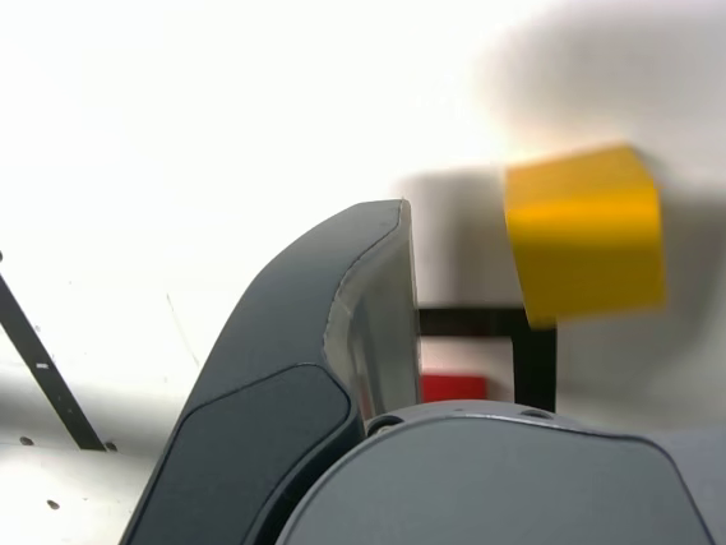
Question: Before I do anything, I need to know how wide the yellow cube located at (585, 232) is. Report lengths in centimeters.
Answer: ~4.0 cm

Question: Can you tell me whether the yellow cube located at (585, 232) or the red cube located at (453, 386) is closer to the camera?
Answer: the yellow cube

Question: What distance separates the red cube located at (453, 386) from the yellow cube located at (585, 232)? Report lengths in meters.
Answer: ~0.115 m

